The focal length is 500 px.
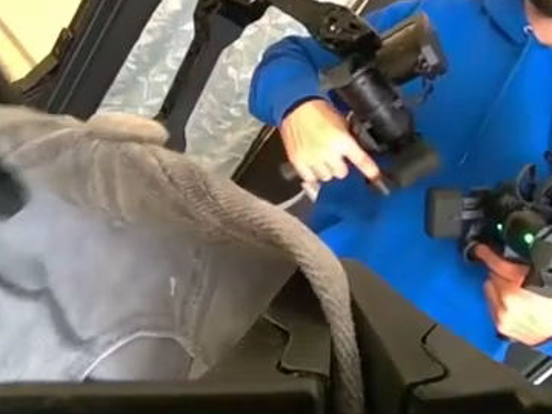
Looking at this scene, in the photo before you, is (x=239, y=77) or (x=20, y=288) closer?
(x=20, y=288)

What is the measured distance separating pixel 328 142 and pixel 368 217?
17.9 centimetres

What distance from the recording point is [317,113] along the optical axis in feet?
2.112

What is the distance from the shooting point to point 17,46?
289.9 centimetres

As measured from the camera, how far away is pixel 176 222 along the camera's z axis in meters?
0.129

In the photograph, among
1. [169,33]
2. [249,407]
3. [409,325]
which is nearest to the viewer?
[249,407]

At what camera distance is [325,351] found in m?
0.067

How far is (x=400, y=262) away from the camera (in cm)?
71.8

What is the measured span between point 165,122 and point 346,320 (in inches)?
32.10

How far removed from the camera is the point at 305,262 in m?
0.093

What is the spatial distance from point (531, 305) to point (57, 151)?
541mm

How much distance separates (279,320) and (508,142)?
0.678 metres

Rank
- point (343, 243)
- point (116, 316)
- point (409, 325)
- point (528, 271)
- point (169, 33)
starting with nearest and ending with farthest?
point (409, 325) < point (116, 316) < point (528, 271) < point (343, 243) < point (169, 33)

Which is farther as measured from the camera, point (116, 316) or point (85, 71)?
point (85, 71)

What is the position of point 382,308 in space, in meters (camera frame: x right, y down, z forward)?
(0.017, 0.016, 0.080)

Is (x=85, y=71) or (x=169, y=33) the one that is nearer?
(x=85, y=71)

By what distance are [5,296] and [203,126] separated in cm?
251.1

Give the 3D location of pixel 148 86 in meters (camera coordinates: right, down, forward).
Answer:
(-0.654, -0.617, 2.575)

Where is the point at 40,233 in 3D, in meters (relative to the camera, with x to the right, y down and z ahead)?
(-0.070, 0.008, 0.151)

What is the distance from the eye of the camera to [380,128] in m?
0.615

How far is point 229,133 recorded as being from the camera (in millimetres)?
2551

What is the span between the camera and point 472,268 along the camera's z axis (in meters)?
0.670

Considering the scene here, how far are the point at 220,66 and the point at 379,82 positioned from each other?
6.652 ft
